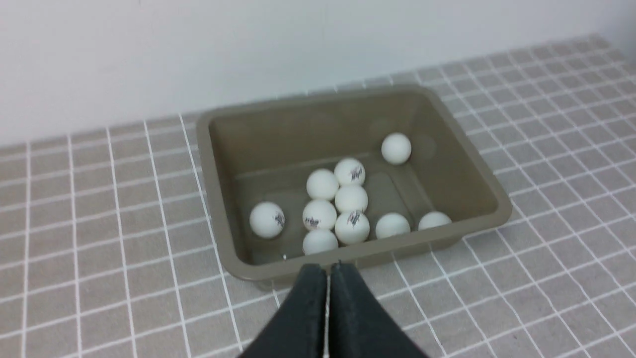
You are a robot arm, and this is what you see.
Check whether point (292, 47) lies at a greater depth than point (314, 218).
yes

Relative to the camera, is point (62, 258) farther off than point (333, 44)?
no

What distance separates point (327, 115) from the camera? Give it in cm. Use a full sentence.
The z-distance from the camera to point (327, 115) is 55.8 cm.

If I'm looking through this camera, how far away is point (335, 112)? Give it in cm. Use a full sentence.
Seen from the camera, point (335, 112) lies at a depth of 55.8 cm.

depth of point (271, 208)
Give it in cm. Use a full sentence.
The depth of point (271, 208) is 51.4 cm.

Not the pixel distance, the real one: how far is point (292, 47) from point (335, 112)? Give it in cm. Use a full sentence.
The segment joining point (292, 47) and point (335, 112) has a length of 13.7 cm.

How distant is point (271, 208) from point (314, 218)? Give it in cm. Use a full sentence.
distance from point (314, 218) to point (271, 208) is roughly 5.2 cm

